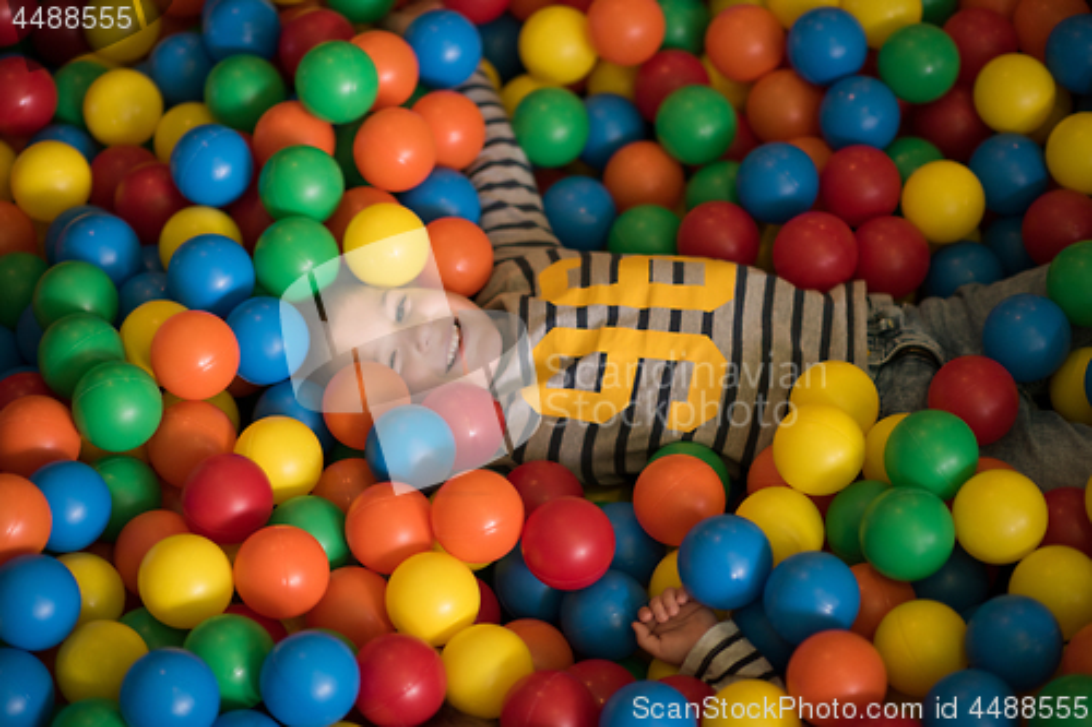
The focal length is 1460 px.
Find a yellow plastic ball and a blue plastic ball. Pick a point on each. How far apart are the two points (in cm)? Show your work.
Yellow plastic ball: pixel (920, 645), depth ≈ 103.7 cm
Blue plastic ball: pixel (1014, 640), depth ≈ 99.1 cm
Gap across the image ≈ 5.3 cm
Depth gap = 103.7 - 99.1 = 4.6 cm
Distance = √(gap across the image² + depth gap²) = √(5.3² + 4.6²) = 7.0 cm
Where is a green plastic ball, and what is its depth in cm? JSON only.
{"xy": [907, 533], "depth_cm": 106.2}
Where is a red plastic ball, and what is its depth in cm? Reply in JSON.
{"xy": [568, 544], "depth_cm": 112.2}
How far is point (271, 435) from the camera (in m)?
1.198
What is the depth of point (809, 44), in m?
1.453
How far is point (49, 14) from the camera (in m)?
1.507
